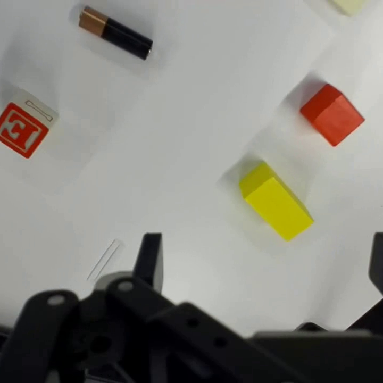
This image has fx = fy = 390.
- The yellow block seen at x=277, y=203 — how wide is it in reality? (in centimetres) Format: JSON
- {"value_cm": 3}
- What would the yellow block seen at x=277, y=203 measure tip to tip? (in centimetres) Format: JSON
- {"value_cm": 7}
